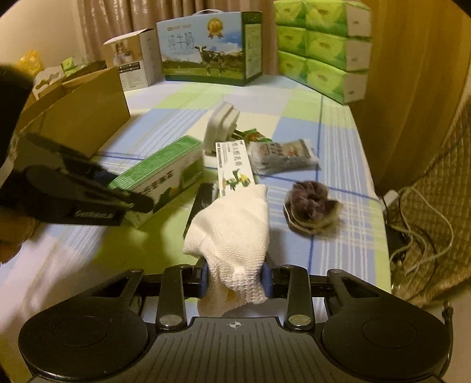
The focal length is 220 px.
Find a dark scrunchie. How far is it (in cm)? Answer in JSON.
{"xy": [309, 203], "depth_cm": 20.6}
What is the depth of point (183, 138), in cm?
25.4
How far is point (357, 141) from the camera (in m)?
0.329
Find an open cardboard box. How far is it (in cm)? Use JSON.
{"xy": [76, 109], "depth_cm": 27.5}
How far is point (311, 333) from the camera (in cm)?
5.3
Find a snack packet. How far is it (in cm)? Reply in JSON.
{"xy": [283, 156], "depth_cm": 27.1}
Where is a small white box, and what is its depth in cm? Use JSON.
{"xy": [132, 59], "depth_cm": 49.3}
